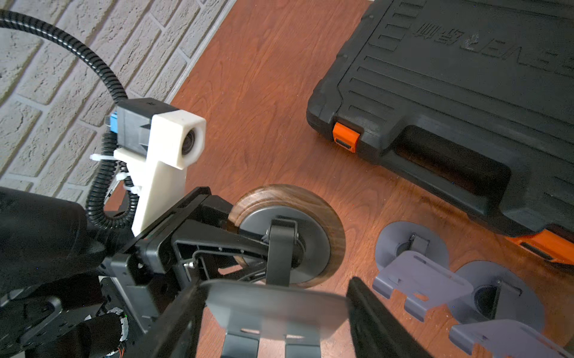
[request] how far do my fingers have to go to hit the black tool case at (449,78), each way
I need it in metres.
[reply] right by 0.195 m / up by 0.078 m / forward by 0.191 m
